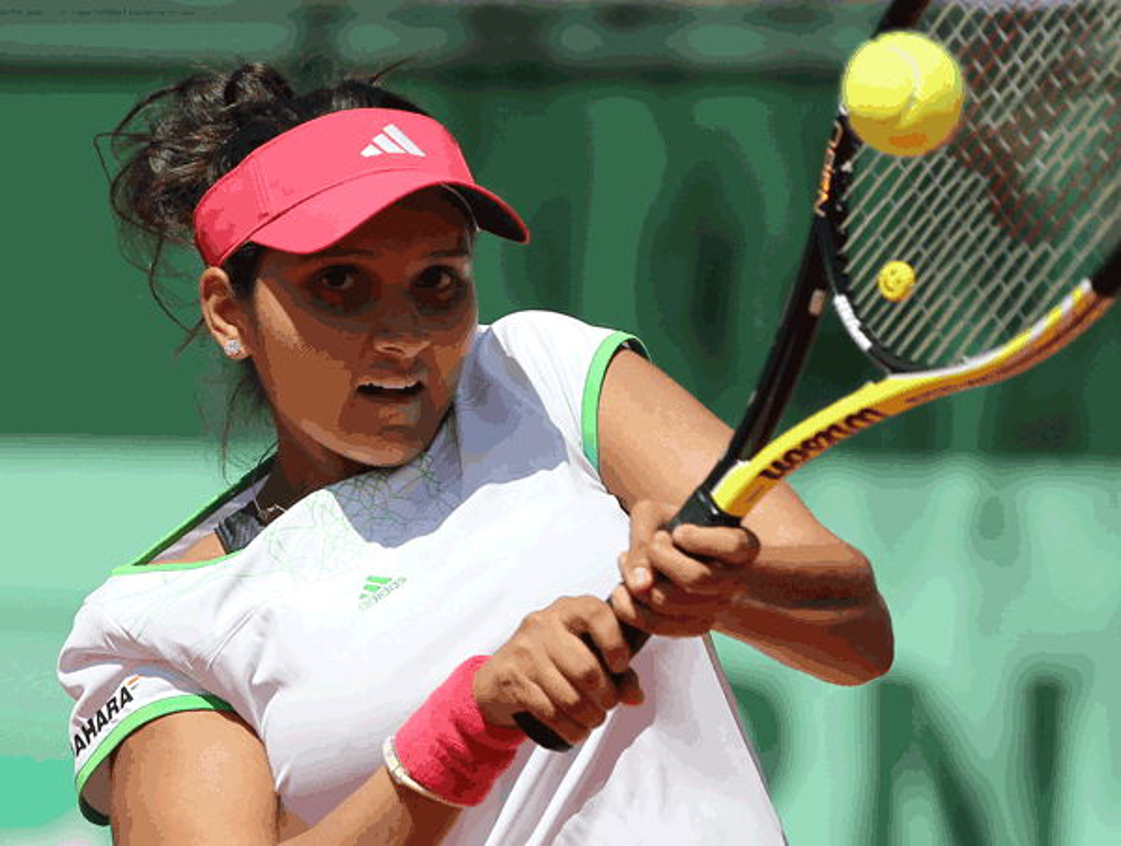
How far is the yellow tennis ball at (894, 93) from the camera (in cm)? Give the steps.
Edge pixels: (902, 30), (902, 157)
Physical size ≈ 7.6 cm
Apparent size = 157 − 30 = 127 px
Focal length ≈ 14830 px
Distance = focal length × physical size / apparent size = 14830 × 7.6 / 127 = 887.5 cm
